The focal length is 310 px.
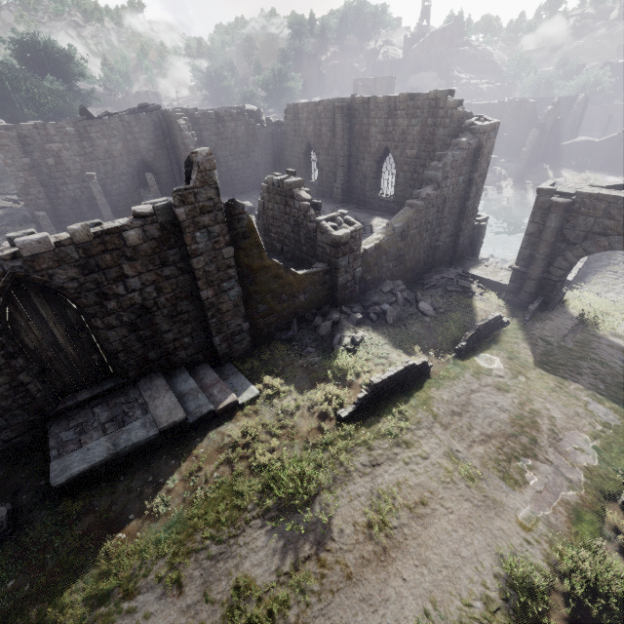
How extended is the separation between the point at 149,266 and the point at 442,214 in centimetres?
1459

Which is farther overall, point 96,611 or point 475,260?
point 475,260

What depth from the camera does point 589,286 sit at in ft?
67.1

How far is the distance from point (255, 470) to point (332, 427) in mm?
2442

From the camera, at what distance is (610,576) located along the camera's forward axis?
19.5ft

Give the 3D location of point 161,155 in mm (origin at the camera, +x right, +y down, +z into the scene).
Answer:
(-11836, -12296, 24516)

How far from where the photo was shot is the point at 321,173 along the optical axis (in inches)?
1030

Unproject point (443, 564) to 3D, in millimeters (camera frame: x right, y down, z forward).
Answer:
(2592, 4983, 6168)

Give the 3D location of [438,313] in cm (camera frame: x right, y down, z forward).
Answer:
(596, 7, 1473)

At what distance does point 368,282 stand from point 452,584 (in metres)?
11.3

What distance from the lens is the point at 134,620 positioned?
5.57 metres

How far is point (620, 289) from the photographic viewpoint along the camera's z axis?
64.9 ft

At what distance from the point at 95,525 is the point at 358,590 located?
596cm

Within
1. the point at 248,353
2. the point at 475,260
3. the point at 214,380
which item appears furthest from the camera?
the point at 475,260

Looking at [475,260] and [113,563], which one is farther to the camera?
[475,260]

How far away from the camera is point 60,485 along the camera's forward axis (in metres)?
7.36

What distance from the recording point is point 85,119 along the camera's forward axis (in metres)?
21.0

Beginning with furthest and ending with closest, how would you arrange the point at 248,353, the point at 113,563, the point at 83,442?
the point at 248,353 → the point at 83,442 → the point at 113,563

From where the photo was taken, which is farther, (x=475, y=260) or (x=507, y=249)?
(x=507, y=249)

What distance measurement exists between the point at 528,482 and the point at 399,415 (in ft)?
10.8

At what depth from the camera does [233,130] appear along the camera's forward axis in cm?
2698

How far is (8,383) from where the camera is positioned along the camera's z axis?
7852mm

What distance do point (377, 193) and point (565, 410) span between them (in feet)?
57.8
